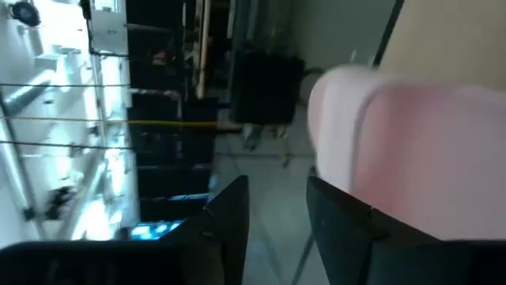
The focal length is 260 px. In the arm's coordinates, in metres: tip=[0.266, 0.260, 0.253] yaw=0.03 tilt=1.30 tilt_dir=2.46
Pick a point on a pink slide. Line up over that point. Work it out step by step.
Pink slide: at (411, 150)
Spot straight below the gripper: (429, 198)
Error right in the picture ≈ 0.002 m
Error up in the picture ≈ 0.026 m
Picture right, in the arm's axes = (cos(yaw), sin(yaw)) = (cos(0.03), sin(0.03)) = (1.000, 0.030)
Picture up, in the arm's axes = (-sin(yaw), cos(yaw)) = (-0.030, 1.000)
Move = error right * picture right + error up * picture up = 0.002 * (1.000, 0.030) + 0.026 * (-0.030, 1.000) = (0.001, 0.026) m
Target = tip + move = (0.266, 0.260) + (0.001, 0.026) = (0.267, 0.286) m
Distance to move = sqrt(0.001^2 + 0.026^2) = 0.026 m
Lined up before the move (within 0.02 m)? 0.026 >= 0.02, so no
